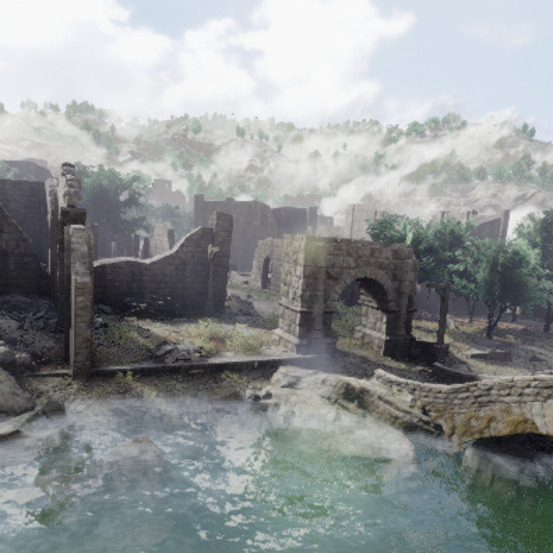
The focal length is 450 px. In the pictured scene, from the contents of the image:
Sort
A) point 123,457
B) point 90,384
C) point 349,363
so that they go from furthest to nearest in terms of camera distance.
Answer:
point 349,363 → point 90,384 → point 123,457

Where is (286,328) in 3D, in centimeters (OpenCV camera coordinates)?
(65, 291, 2420)

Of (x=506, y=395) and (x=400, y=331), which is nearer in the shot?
(x=506, y=395)

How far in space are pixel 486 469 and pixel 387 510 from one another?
4.31 m

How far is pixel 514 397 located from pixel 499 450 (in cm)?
254

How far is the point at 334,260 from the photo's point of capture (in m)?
23.3

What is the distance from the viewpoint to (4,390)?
15.1 meters

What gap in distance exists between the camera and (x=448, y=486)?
1488 cm

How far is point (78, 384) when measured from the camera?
17168mm

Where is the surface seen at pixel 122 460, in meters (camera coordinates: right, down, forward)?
(-4.50, 5.46, 13.35)

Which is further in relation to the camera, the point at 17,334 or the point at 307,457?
the point at 17,334

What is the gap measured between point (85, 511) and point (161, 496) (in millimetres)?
1964

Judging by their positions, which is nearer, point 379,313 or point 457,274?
point 379,313

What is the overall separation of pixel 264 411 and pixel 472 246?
25.9 m

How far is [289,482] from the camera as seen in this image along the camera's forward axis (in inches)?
575

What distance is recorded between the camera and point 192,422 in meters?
16.7

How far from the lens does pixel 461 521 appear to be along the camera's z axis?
13.2 metres

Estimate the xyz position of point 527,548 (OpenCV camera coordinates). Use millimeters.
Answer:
(7337, 7955, 12148)

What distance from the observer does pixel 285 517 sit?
13.0 m

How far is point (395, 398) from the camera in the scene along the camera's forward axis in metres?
18.0

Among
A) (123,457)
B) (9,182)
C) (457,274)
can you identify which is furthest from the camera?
(457,274)

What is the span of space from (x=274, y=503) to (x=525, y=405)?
8.56m

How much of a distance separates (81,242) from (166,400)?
7.08 meters
